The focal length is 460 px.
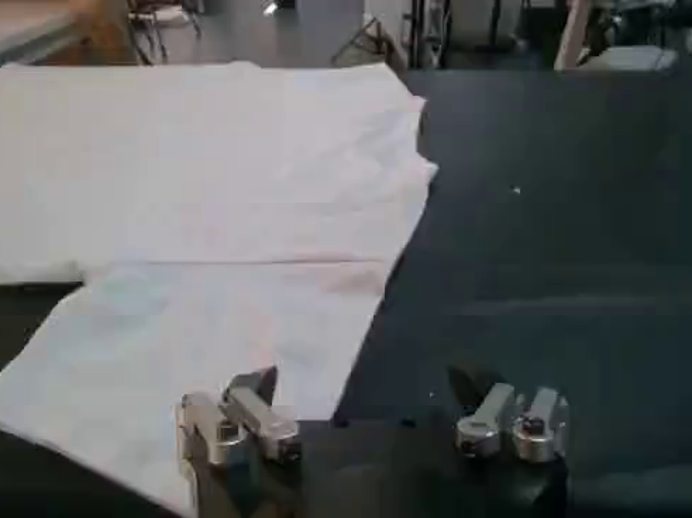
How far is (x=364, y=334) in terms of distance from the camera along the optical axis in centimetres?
27.5

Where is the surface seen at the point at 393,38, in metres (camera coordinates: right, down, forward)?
(0.322, -1.479, 3.099)

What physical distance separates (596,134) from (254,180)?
353mm

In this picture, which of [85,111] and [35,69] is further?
[35,69]

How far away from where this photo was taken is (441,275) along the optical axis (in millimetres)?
317

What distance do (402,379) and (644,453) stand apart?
4.69 inches

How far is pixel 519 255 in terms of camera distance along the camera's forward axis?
0.330 m

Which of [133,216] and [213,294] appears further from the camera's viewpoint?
[133,216]

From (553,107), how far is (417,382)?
16.53 inches

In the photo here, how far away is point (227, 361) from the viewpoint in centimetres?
26.2

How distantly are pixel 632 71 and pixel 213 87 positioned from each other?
56.1 cm

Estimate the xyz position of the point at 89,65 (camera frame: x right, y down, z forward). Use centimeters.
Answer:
(-65.9, -49.7, 117.0)

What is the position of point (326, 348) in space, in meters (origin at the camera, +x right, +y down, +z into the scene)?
(-0.011, 0.052, 0.267)

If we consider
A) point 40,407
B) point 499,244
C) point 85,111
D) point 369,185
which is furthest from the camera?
point 85,111

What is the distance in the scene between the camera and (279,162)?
44.5 cm

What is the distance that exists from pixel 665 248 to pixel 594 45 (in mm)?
1803

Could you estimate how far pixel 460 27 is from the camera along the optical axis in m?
3.799

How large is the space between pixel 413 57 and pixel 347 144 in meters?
2.063

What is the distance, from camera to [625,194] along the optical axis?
1.272 feet

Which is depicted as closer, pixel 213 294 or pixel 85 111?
pixel 213 294

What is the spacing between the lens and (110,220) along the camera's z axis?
1.229 feet

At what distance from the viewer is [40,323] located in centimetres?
29.3

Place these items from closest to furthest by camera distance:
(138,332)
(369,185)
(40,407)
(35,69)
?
1. (40,407)
2. (138,332)
3. (369,185)
4. (35,69)
